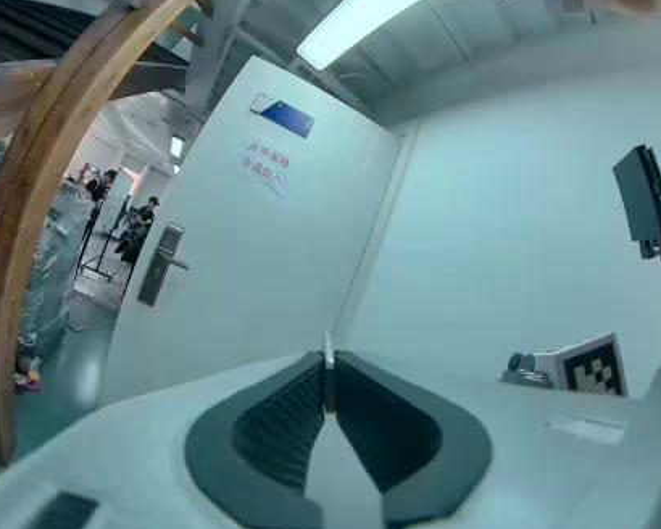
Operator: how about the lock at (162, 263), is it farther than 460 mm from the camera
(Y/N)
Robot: Y
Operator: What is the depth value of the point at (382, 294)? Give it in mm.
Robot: 1004
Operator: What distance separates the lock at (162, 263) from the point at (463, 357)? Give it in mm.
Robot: 1103
